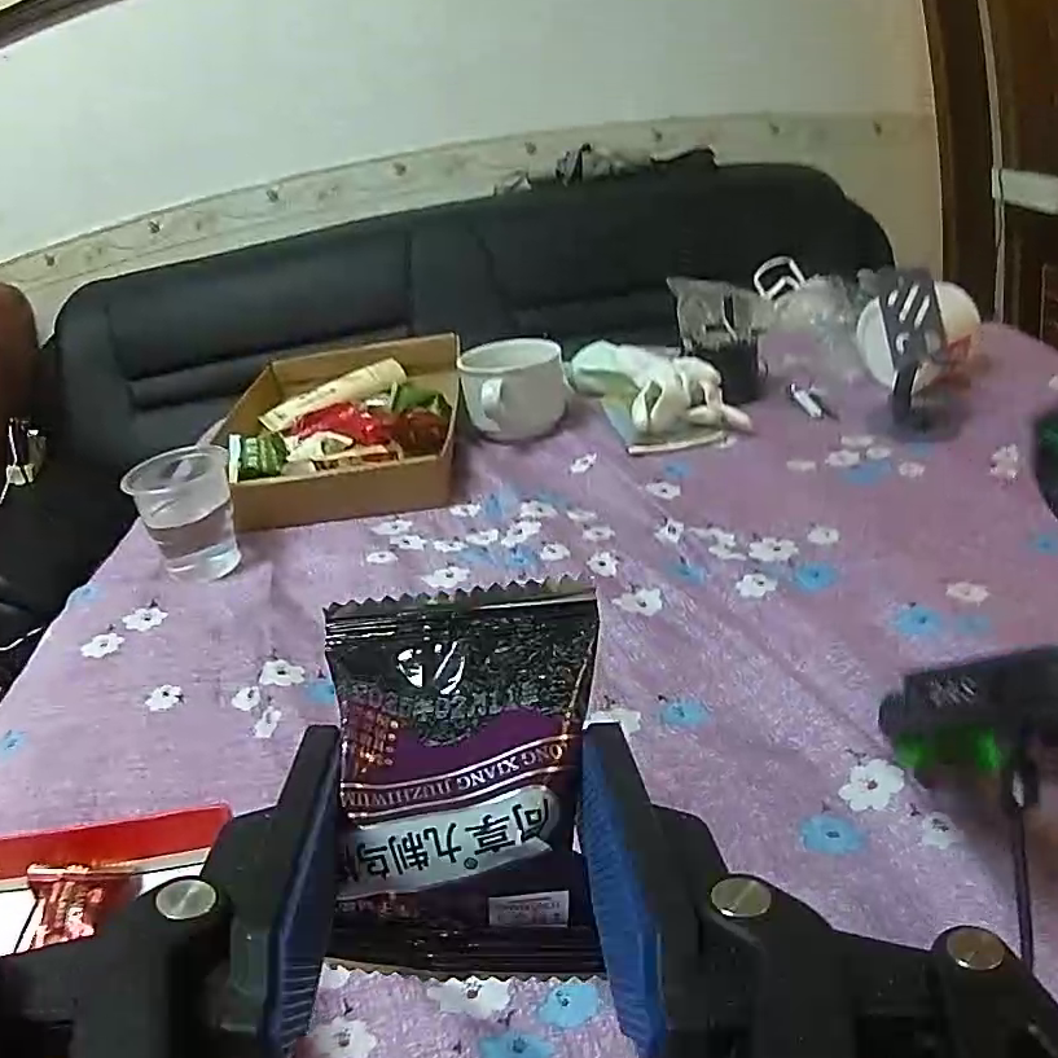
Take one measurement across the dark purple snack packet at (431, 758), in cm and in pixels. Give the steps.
Real size ≈ 3.3 cm
Endpoints: (341, 762), (579, 753)
Apparent size = √((579 − 341)² + (762 − 753)²) = 238 px
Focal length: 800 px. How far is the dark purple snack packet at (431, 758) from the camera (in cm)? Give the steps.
Distance = focal length × real size ÷ apparent size = 800 × 3.3 ÷ 238 = 11.1 cm
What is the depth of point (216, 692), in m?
0.401
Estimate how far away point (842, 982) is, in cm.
6.0
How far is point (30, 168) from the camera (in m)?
1.593
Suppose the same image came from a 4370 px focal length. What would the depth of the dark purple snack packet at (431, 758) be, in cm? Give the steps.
Distance = focal length × real size ÷ apparent size = 4370 × 3.3 ÷ 238 = 60.6 cm
